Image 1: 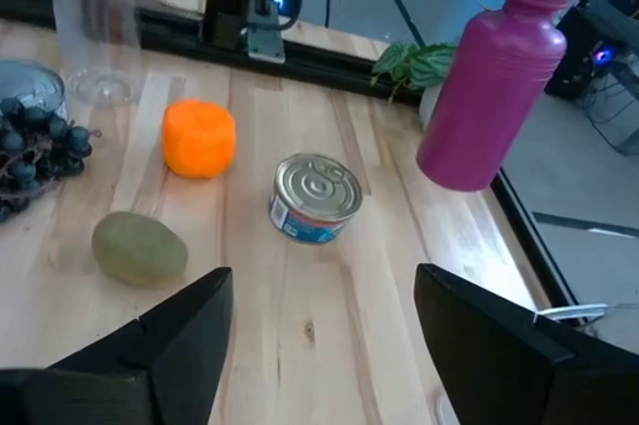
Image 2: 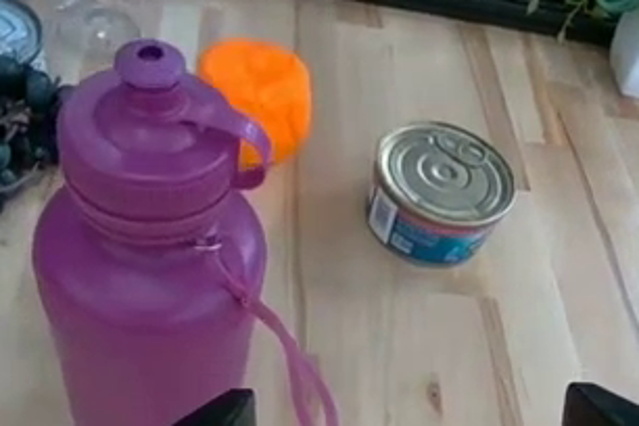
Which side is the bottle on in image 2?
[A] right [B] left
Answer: [B]
